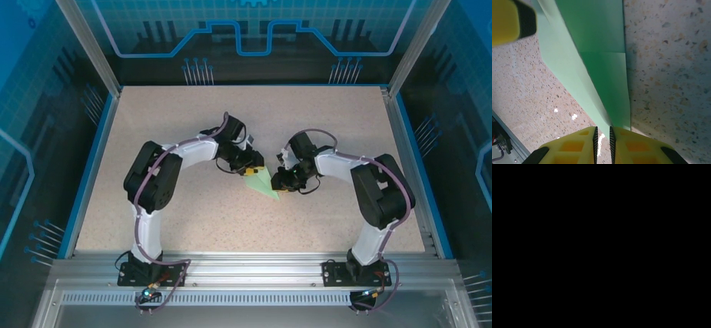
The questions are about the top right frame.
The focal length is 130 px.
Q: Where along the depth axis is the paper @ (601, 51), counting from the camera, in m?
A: approx. 0.084 m
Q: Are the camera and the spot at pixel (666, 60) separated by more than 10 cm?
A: no
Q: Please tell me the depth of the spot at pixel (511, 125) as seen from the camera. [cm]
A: approx. 29.9 cm
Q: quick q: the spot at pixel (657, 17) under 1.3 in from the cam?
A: no
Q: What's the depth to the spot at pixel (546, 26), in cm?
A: approx. 12.1 cm
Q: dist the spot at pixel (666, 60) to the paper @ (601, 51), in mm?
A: approx. 38 mm
